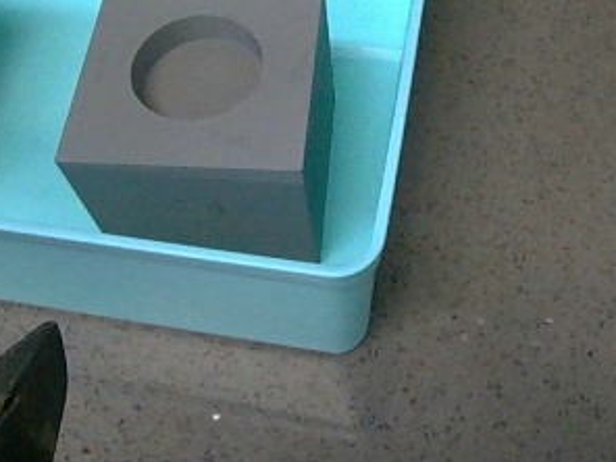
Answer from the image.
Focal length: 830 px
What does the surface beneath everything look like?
It is a brownish-grey speckled surface with small dark flecks.
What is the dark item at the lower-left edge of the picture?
It appears to be part of the gripper, probably a black finger.
How far is pixel <604, 358> from where the picture was taken?
32.6 centimetres
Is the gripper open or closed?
Can't tell from this view
